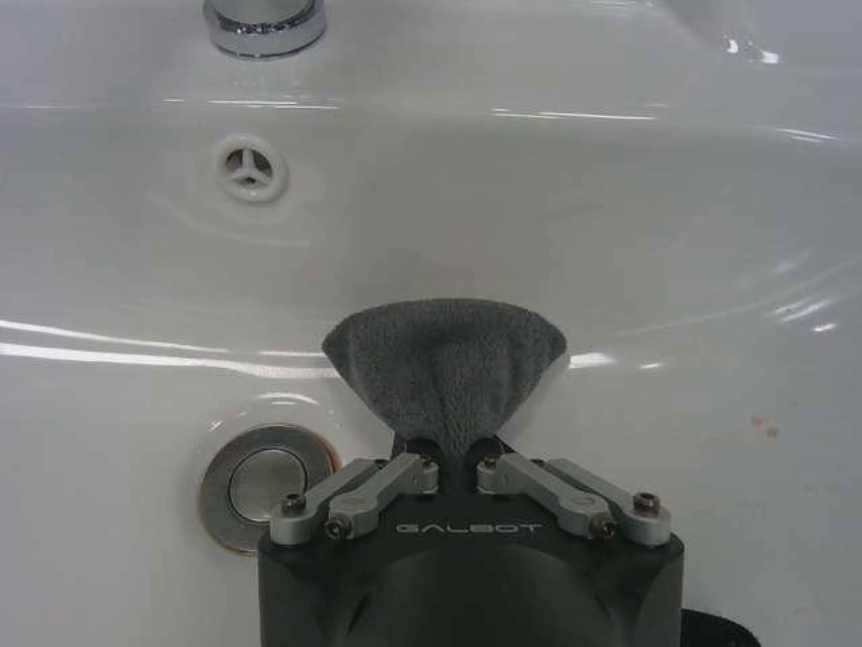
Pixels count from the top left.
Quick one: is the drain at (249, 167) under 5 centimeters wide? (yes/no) Yes.
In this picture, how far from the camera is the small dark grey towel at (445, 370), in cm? The camera is 18.1 centimeters from the small dark grey towel at (445, 370).
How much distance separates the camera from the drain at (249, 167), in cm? Its depth is about 19.8 centimeters.
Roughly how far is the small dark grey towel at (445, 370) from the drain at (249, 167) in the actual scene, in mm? approx 107 millimeters
